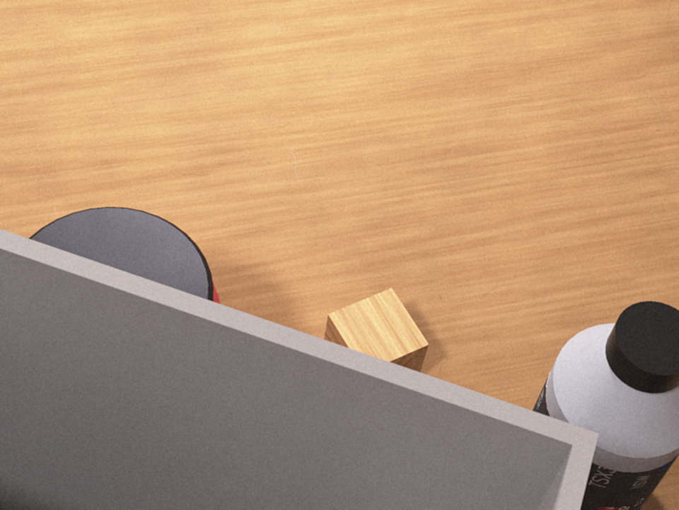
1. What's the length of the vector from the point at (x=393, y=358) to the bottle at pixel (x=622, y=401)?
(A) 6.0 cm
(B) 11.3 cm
B
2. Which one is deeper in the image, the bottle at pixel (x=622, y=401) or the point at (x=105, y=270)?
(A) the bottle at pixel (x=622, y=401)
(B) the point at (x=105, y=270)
A
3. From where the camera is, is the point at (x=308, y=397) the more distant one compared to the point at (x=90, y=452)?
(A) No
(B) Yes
A
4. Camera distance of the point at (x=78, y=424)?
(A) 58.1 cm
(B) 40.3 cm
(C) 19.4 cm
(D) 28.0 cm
B
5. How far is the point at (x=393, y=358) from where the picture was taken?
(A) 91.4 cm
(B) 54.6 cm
B
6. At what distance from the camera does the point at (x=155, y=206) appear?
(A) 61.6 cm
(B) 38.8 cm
A
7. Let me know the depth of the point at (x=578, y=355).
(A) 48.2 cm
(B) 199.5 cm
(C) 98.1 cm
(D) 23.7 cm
A
